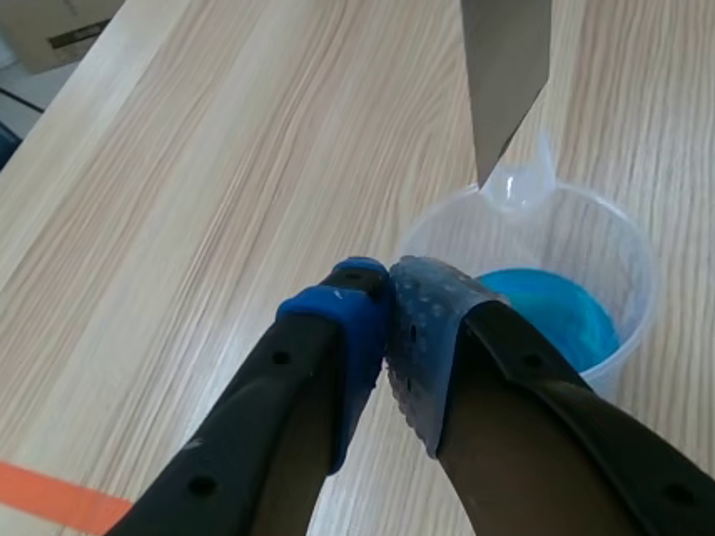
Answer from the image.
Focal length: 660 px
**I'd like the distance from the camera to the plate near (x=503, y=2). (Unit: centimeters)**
The depth is 18.2 cm.

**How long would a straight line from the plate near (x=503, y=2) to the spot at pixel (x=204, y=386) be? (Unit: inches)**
Roughly 9.3 in in a straight line.

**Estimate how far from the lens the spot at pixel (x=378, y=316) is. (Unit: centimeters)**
12.1 cm or so.

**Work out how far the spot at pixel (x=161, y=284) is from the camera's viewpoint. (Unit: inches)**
15.2 in.

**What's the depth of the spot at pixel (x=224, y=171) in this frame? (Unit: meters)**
0.434 m.

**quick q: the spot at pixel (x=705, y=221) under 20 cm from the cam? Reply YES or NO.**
NO.

